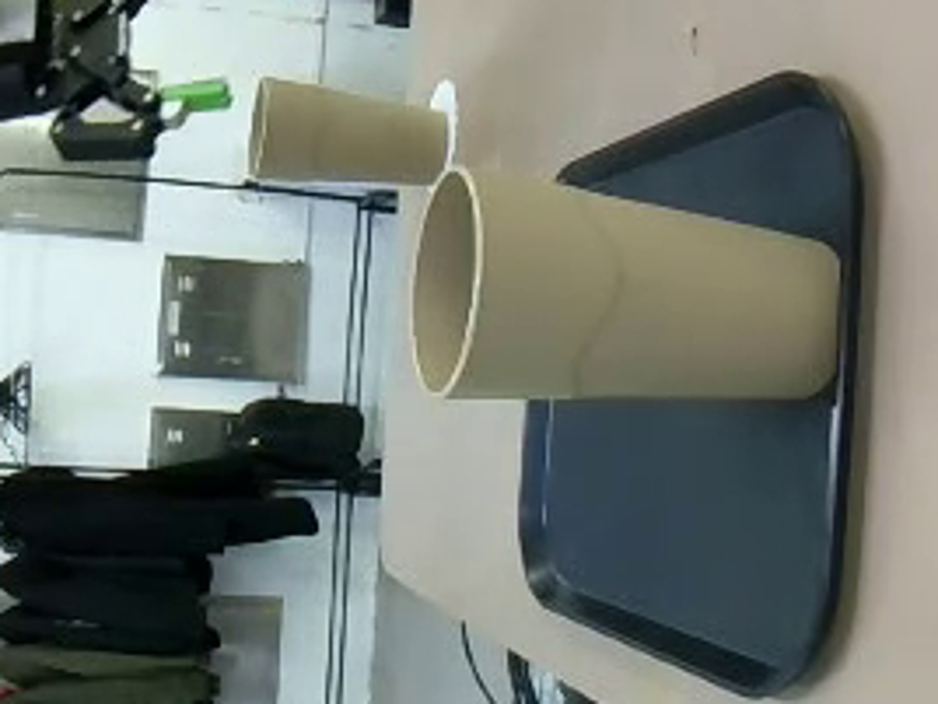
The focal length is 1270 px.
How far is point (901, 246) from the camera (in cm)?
45.0
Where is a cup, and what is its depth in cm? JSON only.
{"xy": [558, 292], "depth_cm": 43.1}
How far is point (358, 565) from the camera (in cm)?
430.9
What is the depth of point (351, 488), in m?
4.22
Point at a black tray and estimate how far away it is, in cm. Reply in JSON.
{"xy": [680, 520], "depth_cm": 61.3}
